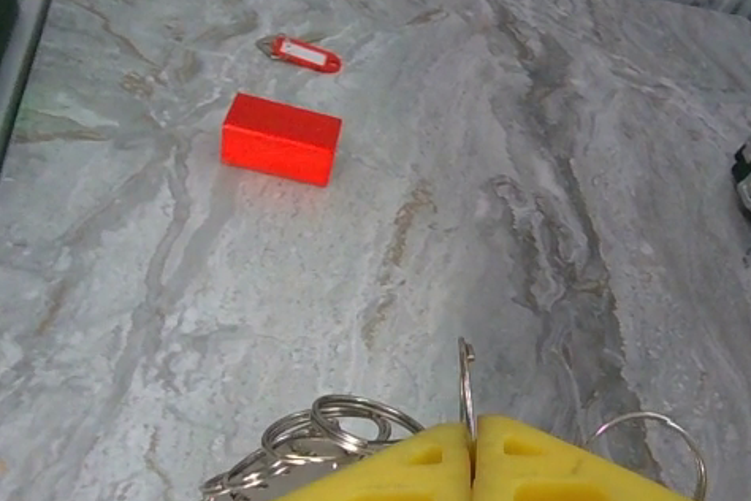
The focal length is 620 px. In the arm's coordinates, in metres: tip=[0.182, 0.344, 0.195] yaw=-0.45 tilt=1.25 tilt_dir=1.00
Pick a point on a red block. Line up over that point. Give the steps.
Red block: pixel (279, 138)
Going straight down, the gripper lands: below the image
Error right in the image ≈ -0.056 m
Error up in the image ≈ 0.225 m
Image right, in the arm's axes = (cos(yaw), sin(yaw)) = (cos(-0.45), sin(-0.45)) = (0.900, -0.435)
Image up, in the arm's axes = (-sin(yaw), cos(yaw)) = (0.435, 0.900)
Move = error right × image right + error up × image up = -0.056 × (0.900, -0.435) + 0.225 × (0.435, 0.900) = (0.047, 0.227) m
Goal = tip + move = (0.182, 0.344) + (0.047, 0.227) = (0.229, 0.571) m
Length of the move = √(0.047² + 0.227²) = 0.232 m
Lined up before moving (within 0.02 m)? 0.232 ≥ 0.02, so no
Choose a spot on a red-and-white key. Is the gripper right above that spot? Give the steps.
Red-and-white key: pixel (301, 54)
Going straight down, the gripper lands: below the image
Error right in the image ≈ -0.062 m
Error up in the image ≈ 0.341 m
Image right, in the arm's axes = (cos(yaw), sin(yaw)) = (cos(-0.45), sin(-0.45)) = (0.900, -0.435)
Image up, in the arm's axes = (-sin(yaw), cos(yaw)) = (0.435, 0.900)
Move = error right × image right + error up × image up = -0.062 × (0.900, -0.435) + 0.341 × (0.435, 0.900) = (0.093, 0.334) m
Goal = tip + move = (0.182, 0.344) + (0.093, 0.334) = (0.275, 0.678) m
Length of the move = √(0.093² + 0.334²) = 0.347 m
Lined up (within 0.02 m)? 0.347 ≥ 0.02, so no
